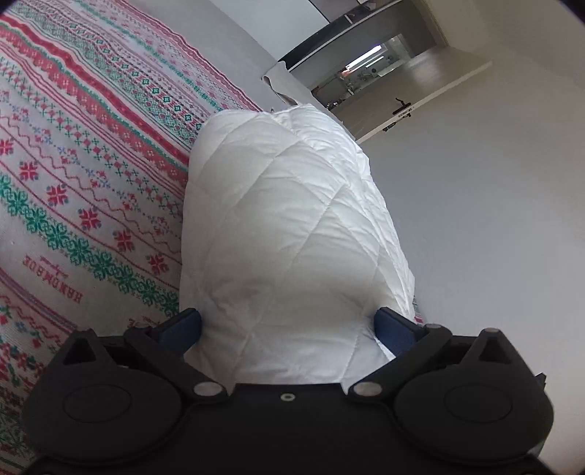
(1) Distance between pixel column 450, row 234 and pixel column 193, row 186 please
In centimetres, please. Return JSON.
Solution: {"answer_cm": 157.7}
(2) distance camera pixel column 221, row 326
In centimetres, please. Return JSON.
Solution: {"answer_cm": 12.3}
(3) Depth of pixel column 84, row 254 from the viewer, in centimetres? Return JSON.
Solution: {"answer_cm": 12.7}
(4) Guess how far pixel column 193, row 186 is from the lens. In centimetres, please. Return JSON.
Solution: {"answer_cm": 15.8}
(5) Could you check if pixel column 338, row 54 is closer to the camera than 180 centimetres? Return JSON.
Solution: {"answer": false}
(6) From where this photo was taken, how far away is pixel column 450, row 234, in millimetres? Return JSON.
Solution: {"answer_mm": 1369}
